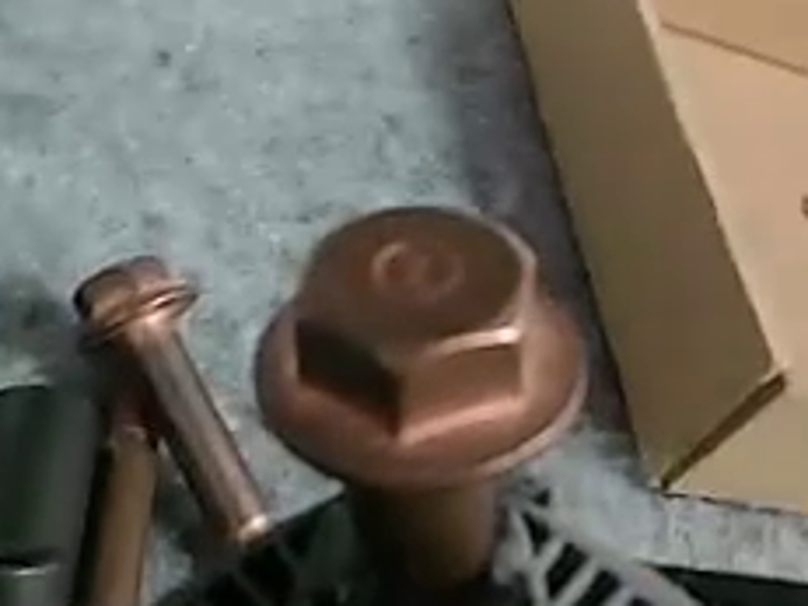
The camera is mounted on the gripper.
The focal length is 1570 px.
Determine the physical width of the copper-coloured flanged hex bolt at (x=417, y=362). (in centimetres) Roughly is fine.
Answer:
About 2 centimetres
